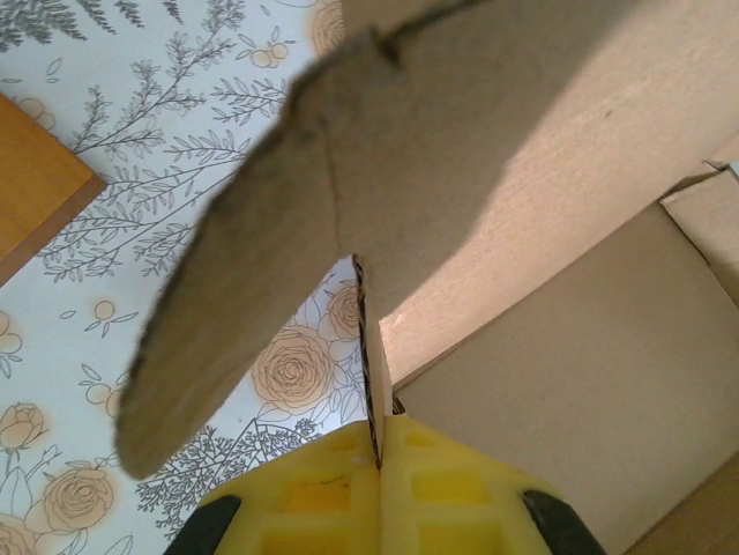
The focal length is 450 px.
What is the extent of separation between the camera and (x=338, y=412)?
0.732 feet

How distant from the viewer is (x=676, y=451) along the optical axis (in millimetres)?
243

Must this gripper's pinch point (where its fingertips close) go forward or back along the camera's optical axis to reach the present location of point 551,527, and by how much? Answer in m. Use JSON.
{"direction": "back", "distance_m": 0.039}

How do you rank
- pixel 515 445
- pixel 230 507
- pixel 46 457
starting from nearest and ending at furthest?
pixel 230 507
pixel 46 457
pixel 515 445

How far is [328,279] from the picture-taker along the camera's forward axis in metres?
0.226

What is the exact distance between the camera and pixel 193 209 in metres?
0.212

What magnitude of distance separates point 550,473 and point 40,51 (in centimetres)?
31.9

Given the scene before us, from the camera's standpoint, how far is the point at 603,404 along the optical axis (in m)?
0.243

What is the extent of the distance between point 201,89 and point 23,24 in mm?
78

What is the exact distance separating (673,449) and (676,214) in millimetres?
130

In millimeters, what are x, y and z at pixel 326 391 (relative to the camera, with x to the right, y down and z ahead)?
(-23, 56, 222)

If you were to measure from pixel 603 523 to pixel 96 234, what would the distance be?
0.950 feet

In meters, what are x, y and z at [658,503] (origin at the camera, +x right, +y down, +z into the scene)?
(0.153, 0.120, 0.238)

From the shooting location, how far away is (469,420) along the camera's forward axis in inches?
9.15

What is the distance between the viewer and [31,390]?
192mm

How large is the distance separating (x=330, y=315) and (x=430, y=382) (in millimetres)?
62

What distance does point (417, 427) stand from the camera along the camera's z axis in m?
0.087

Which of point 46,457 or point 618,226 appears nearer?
point 46,457

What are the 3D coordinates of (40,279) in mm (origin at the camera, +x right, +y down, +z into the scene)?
(-146, 0, 195)

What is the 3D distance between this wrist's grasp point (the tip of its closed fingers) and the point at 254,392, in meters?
0.135

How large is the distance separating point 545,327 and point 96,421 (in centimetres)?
22.4

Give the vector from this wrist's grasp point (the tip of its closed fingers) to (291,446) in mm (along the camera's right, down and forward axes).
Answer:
(-41, 47, 123)

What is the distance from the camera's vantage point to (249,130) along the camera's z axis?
0.722 feet

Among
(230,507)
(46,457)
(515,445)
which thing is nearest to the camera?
(230,507)

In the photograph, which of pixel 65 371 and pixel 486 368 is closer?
pixel 65 371

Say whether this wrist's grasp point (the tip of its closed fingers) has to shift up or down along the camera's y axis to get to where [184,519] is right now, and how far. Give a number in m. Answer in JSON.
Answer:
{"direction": "down", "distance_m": 0.076}

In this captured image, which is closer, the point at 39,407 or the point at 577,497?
the point at 39,407
